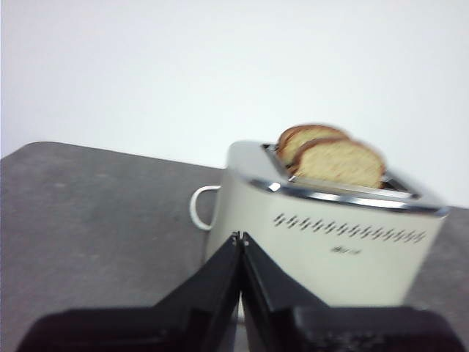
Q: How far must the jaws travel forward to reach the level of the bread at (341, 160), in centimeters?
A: Approximately 22.0 cm
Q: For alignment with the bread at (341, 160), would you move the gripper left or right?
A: Right
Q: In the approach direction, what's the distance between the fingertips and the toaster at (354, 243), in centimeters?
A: Approximately 18.5 cm
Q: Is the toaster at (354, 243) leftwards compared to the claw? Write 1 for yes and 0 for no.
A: 0
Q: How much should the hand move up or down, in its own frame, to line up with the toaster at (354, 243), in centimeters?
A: 11.5 cm down
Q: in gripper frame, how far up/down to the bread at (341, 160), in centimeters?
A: 3.6 cm down
